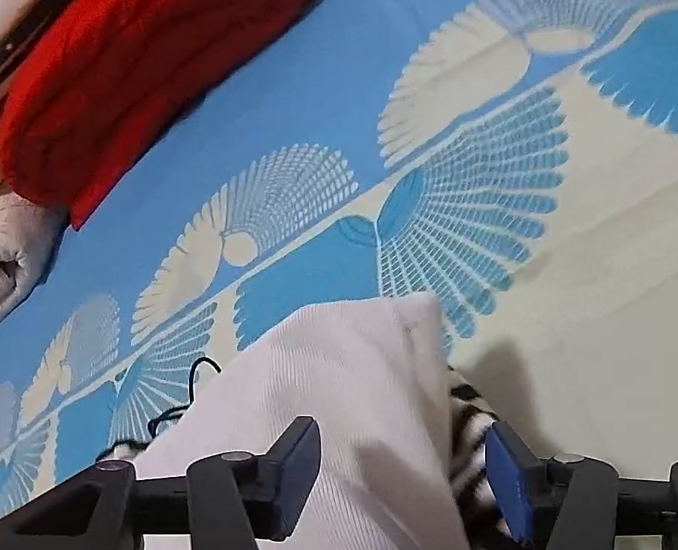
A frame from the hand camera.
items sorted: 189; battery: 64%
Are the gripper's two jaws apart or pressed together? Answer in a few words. They are apart.
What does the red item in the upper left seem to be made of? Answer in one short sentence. It seems to be made of soft, thick fabric.
The spot at pixel (322, 273) or the spot at pixel (264, 34), which one's closer? Format: JSON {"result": "spot at pixel (322, 273)"}
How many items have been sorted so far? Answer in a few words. 189 items
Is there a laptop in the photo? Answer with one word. No
Measure how far the red blanket at pixel (146, 44) and the spot at pixel (471, 12) are from each other. Report lengths in centimetres. Format: JSON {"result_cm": 46.7}
what is distance of the red blanket at pixel (146, 44) to the camera
Report lengths in centimetres. Format: JSON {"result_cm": 69.7}
The spot at pixel (406, 140) vs the spot at pixel (243, 466), which is nearer the lens? Format: JSON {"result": "spot at pixel (243, 466)"}
